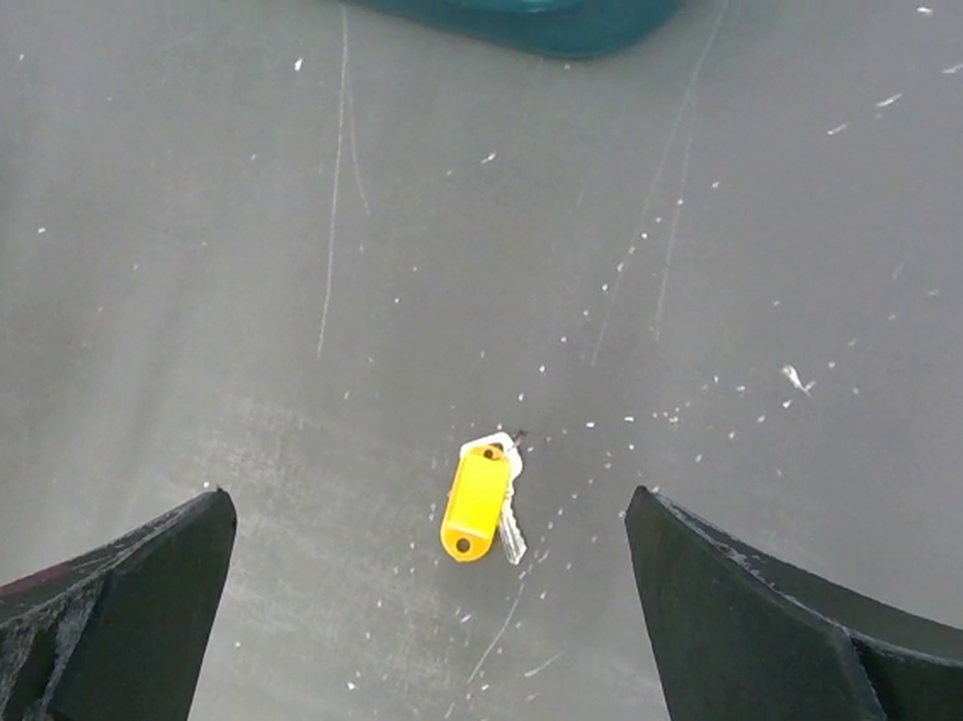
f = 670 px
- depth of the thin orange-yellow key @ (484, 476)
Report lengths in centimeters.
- About 28 centimeters from the camera.
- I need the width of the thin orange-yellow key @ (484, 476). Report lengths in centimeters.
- roughly 2 centimeters
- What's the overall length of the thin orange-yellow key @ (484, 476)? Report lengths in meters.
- It measures roughly 0.05 meters.
